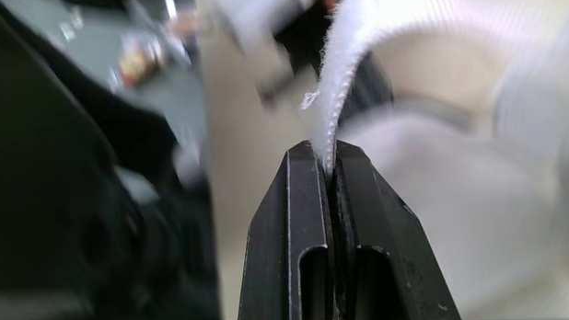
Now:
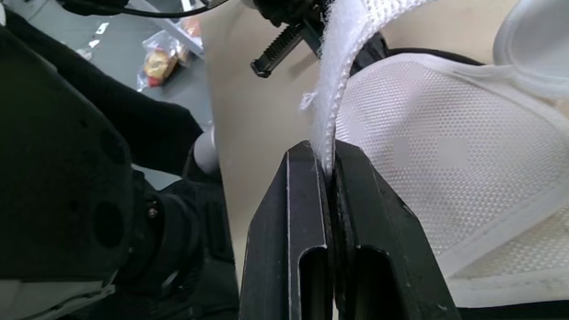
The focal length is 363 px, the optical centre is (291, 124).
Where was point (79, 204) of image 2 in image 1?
[71, 221]
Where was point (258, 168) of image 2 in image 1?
[251, 198]
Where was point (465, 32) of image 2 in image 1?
[459, 95]
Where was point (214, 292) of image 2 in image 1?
[186, 313]
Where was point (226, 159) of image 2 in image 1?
[219, 185]
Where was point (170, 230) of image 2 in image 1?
[150, 248]
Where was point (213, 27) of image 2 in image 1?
[213, 49]
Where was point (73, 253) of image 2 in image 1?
[61, 272]
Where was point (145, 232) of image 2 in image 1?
[126, 249]
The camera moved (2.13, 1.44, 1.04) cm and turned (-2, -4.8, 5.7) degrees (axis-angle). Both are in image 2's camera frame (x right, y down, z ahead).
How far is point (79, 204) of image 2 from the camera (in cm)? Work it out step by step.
Match in image 1: (71, 221)
Lens distortion: small
Without the rotation = (71, 221) rotated by (2, 4.8, -5.7) degrees = (122, 222)
Disparity in x = 122 - 79 = 43 px
Pixels from centre = 122 - 291 = -169 px
Depth = (focal length · move right - pixels from centre · move ahead) / disparity = (363 · 2.13 - (-169) · 1.04) / 43 = (773.19 - (-175.76)) / 43 = 948.95 / 43 = 22.1 cm
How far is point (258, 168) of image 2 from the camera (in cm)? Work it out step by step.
Match in image 1: (251, 198)
Lens distortion: small
Without the rotation = (251, 198) rotated by (2, 4.8, -5.7) degrees = (289, 187)
Disparity in x = 289 - 258 = 31 px
Pixels from centre = 289 - 291 = -2 px
Depth = (focal length · move right - pixels from centre · move ahead) / disparity = (363 · 2.13 - (-2) · 1.04) / 31 = (773.19 - (-2.08)) / 31 = 775.27 / 31 = 25.0 cm
